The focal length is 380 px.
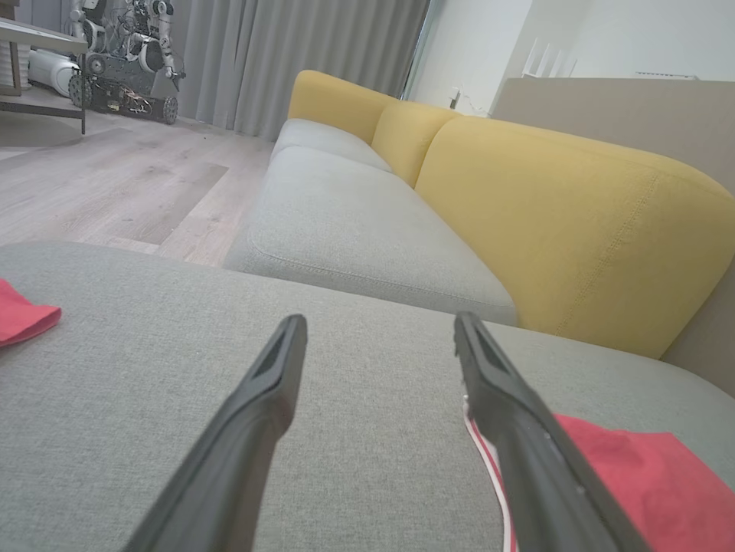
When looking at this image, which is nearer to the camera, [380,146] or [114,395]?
[114,395]

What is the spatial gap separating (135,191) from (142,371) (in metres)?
1.533

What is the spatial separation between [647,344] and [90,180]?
1.897 meters

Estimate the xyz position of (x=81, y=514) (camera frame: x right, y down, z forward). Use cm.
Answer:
(-14.1, 11.8, 17.6)

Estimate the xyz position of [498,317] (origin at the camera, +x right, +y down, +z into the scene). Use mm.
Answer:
(253, 81, 711)

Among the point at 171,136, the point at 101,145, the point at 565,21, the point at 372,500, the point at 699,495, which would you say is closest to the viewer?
the point at 372,500

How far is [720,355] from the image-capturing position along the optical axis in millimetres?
680

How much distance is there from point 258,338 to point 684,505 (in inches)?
14.02

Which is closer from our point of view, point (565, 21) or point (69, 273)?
point (69, 273)

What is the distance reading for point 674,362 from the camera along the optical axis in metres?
0.752

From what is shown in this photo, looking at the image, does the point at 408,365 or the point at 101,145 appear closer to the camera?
the point at 408,365

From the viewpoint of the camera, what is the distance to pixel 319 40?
10.623ft

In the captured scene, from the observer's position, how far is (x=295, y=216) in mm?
722

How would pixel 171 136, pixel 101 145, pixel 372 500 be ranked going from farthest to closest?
1. pixel 171 136
2. pixel 101 145
3. pixel 372 500

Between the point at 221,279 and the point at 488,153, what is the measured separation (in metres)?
0.916

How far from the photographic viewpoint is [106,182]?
151.7cm

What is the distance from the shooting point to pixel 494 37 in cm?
192.1

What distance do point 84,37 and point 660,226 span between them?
361.9 cm

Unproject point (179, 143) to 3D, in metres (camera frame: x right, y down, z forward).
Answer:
(-1.189, -0.837, 2.424)

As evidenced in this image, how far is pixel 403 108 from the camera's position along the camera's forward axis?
6.977ft

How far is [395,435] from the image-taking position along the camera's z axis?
272 mm

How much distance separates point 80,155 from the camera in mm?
1715

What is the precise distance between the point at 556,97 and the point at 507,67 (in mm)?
483
